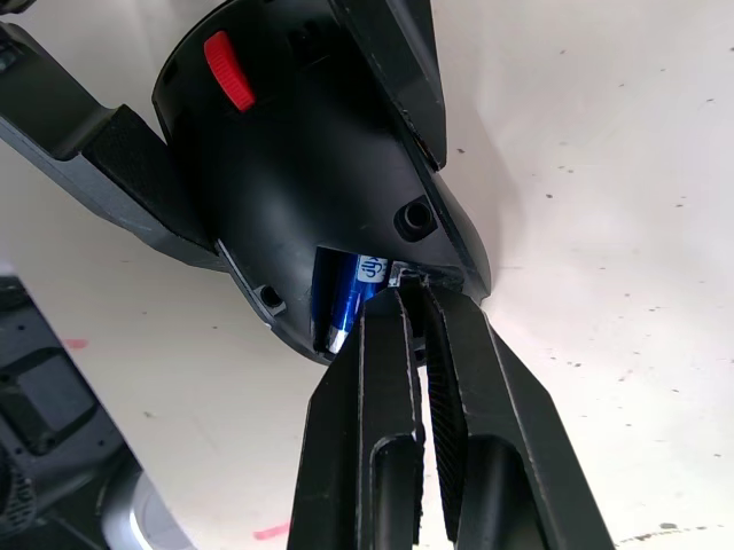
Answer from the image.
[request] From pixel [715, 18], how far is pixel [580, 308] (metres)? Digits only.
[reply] 0.072
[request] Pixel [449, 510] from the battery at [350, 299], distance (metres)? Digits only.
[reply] 0.053
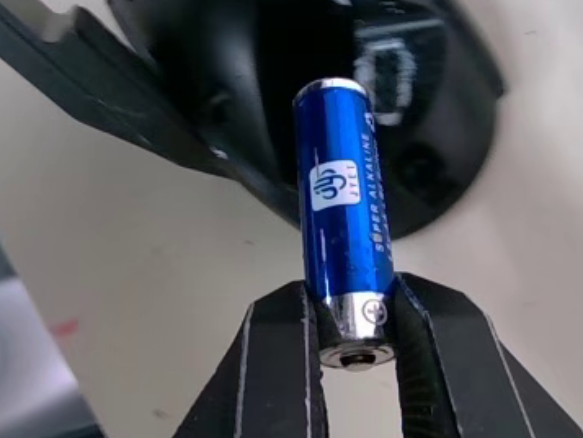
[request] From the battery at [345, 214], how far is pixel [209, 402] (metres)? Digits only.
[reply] 0.040
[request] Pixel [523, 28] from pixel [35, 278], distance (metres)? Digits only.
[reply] 0.134
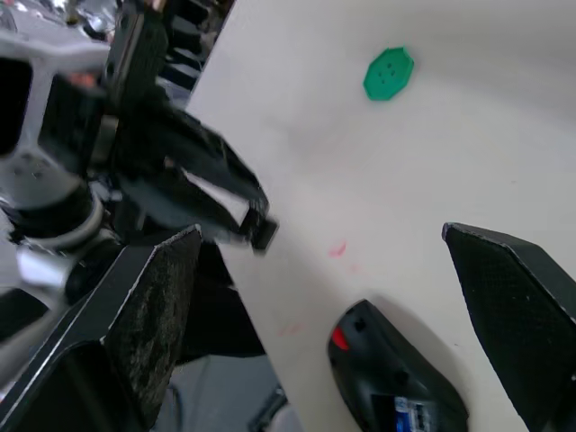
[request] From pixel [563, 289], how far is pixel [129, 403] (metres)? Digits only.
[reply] 0.079
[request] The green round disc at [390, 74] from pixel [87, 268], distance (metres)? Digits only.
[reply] 0.318
